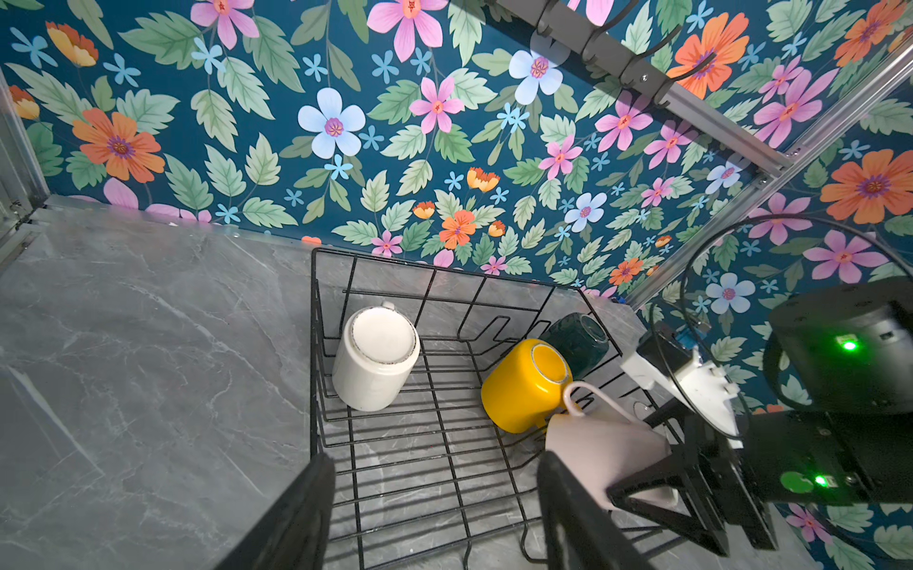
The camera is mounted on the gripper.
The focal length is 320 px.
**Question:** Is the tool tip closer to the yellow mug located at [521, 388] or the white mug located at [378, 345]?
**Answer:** white mug

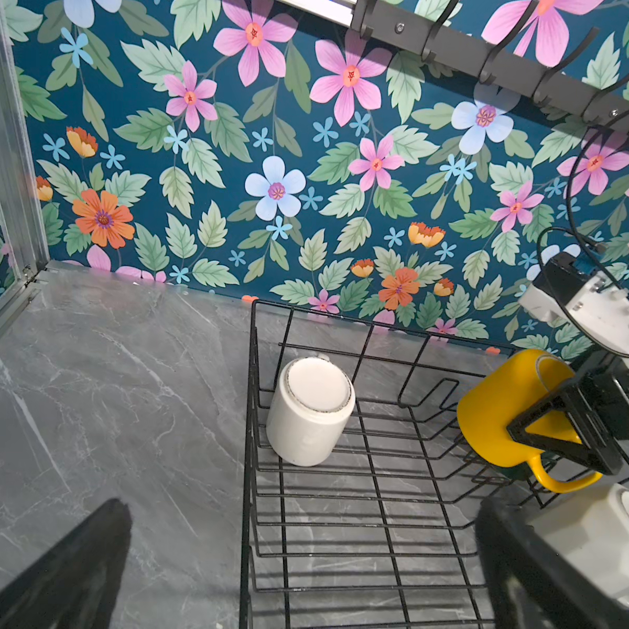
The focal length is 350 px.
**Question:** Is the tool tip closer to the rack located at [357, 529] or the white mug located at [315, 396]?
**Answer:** white mug

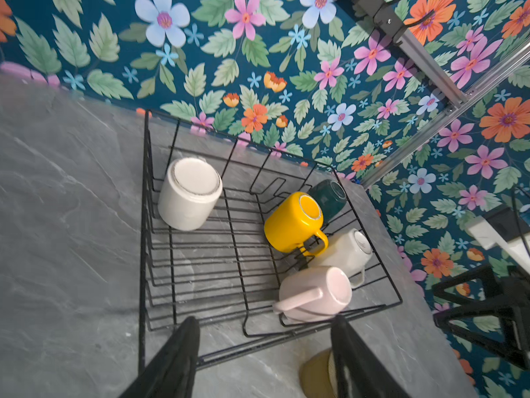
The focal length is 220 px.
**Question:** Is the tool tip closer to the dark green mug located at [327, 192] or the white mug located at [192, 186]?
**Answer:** white mug

